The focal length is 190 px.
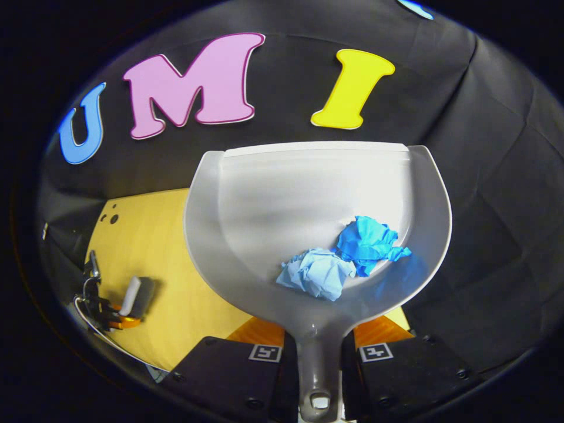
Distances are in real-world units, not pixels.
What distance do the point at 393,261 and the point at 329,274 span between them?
0.055 meters

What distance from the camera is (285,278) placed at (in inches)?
5.33

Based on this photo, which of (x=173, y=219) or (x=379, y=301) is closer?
(x=379, y=301)

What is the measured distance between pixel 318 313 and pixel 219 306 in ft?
0.651

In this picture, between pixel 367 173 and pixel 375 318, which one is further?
pixel 367 173

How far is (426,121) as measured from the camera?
0.975ft

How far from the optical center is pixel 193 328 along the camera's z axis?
211mm

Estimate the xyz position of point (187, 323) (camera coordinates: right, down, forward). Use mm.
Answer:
(-160, 192, 216)

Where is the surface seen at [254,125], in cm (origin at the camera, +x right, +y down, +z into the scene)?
(-6.5, -20.4, 35.6)

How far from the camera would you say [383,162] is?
14.3 centimetres

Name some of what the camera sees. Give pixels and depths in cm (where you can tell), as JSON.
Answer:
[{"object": "pale grey dustpan", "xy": [267, 205], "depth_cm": 16.0}, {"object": "broom", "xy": [136, 296]}, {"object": "desktop", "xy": [161, 264], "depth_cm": 28.3}]

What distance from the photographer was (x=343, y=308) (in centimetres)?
10.4

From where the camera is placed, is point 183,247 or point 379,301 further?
point 183,247

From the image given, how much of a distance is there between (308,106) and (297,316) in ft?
1.257

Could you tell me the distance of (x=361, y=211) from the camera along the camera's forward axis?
0.143 m

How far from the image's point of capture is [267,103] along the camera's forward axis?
311mm

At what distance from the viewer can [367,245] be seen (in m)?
0.127

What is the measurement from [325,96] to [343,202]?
0.292 m
